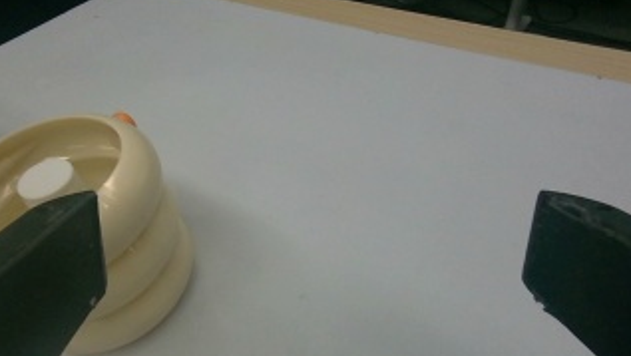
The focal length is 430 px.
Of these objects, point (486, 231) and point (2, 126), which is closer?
point (486, 231)

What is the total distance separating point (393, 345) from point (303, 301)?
0.053 metres

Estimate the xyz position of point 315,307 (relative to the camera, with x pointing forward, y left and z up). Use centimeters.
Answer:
(24.5, 0.0, -7.3)

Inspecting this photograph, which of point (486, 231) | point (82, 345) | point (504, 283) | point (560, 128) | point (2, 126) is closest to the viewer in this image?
point (82, 345)

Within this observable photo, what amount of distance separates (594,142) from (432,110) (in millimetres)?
112

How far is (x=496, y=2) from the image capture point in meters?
1.709

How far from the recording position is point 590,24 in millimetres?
1635

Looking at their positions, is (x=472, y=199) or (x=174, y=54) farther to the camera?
(x=174, y=54)

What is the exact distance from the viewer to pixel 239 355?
22.7cm

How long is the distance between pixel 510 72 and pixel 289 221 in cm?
24.4

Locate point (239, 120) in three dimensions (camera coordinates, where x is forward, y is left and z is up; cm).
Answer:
(36.6, 6.5, 4.9)

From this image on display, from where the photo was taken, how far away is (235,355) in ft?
0.744

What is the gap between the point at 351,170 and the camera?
318 mm

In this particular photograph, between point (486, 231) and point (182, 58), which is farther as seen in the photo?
point (182, 58)

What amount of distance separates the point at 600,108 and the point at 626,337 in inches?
13.19

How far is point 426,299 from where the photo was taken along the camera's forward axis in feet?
0.809

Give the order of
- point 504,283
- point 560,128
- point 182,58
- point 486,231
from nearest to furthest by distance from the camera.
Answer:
point 504,283 < point 486,231 < point 560,128 < point 182,58

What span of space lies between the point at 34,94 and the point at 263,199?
0.289 meters

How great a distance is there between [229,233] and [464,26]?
36.4 centimetres

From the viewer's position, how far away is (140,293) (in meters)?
0.211

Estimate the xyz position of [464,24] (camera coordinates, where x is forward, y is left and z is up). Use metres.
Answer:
(0.493, -0.163, 0.169)

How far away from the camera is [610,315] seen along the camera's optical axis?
0.075 meters

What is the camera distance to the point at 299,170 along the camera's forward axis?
1.052 feet
